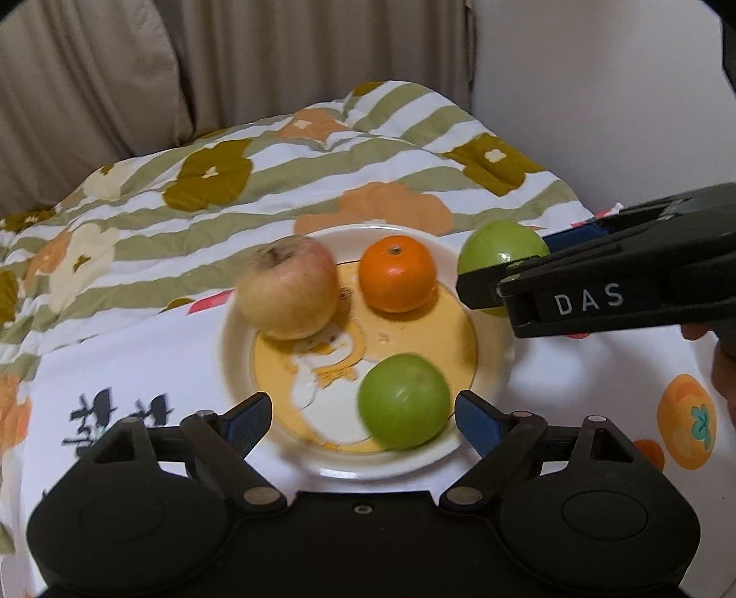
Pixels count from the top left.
object width the red apple (centimeters): 6.8
the red apple located at (289, 287)–the plate located at (230, 349) distance (centimeters): 6.4
the red apple depth value (centimeters): 20.6
